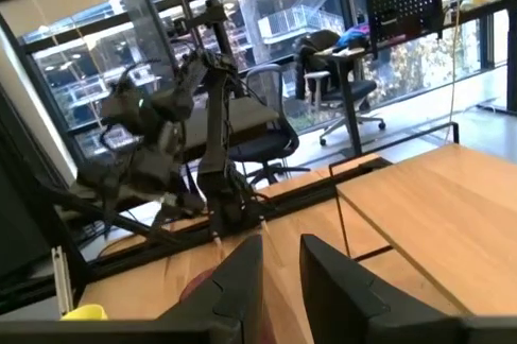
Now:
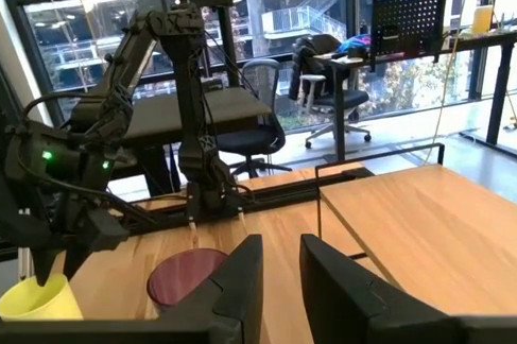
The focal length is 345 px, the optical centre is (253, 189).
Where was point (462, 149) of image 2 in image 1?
[482, 121]
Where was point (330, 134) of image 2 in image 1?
[344, 128]
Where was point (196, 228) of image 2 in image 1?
[222, 243]
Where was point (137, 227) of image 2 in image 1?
[164, 249]
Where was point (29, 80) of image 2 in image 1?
[46, 122]
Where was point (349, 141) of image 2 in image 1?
[364, 132]
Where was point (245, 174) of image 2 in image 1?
[264, 181]
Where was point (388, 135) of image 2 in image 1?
[402, 119]
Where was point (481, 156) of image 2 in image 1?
[504, 126]
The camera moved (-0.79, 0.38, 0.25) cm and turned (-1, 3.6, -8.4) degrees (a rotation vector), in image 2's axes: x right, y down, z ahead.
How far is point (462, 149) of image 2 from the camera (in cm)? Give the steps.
Match in image 1: (482, 121)
Lens distortion: small
Without the rotation = (482, 121) rotated by (1, -3.6, 8.4) degrees = (460, 149)
Shift in x = 460 - 462 = -2 px, too small to triangulate
Estimated depth ~ 316.0 cm
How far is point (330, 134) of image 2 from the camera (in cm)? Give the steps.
Match in image 1: (344, 128)
Lens distortion: small
Without the rotation = (344, 128) rotated by (1, -3.6, 8.4) degrees = (330, 135)
Shift in y = 135 - 134 = 1 px, too small to triangulate
Estimated depth ~ 372.7 cm
